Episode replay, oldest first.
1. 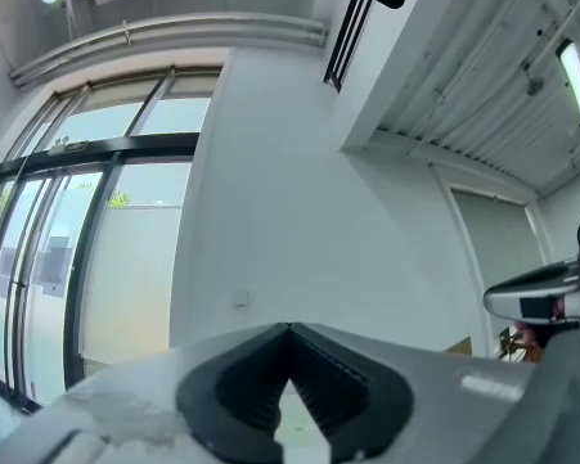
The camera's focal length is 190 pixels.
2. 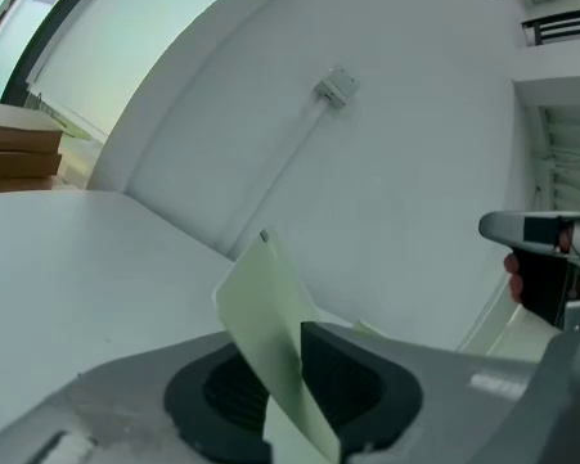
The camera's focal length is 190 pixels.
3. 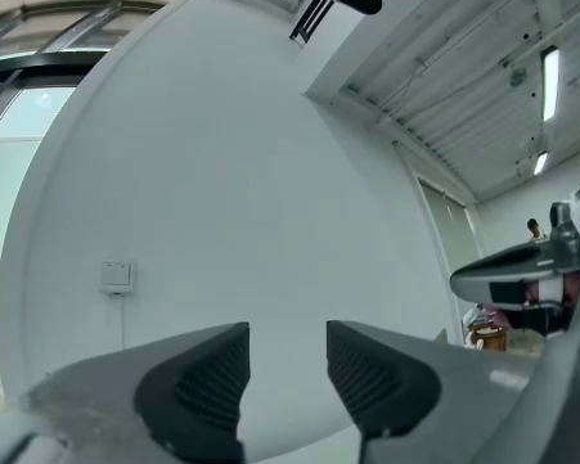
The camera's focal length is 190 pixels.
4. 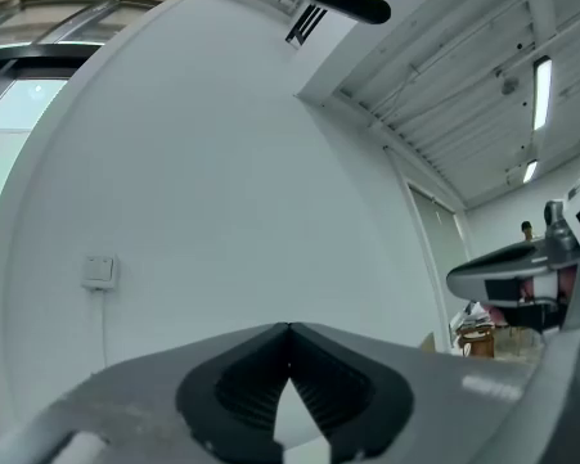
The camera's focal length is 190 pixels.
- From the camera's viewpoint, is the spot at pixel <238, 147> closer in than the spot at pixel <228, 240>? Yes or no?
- no
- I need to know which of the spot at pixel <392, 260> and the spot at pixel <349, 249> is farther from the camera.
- the spot at pixel <392, 260>
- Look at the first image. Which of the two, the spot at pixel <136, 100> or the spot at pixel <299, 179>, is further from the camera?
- the spot at pixel <136, 100>
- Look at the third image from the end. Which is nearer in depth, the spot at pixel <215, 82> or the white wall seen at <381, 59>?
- the spot at pixel <215, 82>
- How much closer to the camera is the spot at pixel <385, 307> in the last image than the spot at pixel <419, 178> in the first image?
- 0.72 metres
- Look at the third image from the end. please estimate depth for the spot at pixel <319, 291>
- 0.58 metres
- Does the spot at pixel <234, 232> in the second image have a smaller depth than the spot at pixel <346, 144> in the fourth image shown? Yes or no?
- yes
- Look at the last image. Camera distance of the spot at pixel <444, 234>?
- 2.48 metres
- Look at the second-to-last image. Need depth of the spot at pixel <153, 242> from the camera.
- 0.46 metres
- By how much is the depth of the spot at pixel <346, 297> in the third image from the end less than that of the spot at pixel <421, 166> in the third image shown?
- 1.37 metres
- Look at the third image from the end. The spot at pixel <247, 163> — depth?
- 0.43 metres
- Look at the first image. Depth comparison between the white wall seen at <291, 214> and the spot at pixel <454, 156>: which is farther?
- the spot at pixel <454, 156>
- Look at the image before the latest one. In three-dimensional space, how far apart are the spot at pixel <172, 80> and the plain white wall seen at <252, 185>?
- 0.65 metres
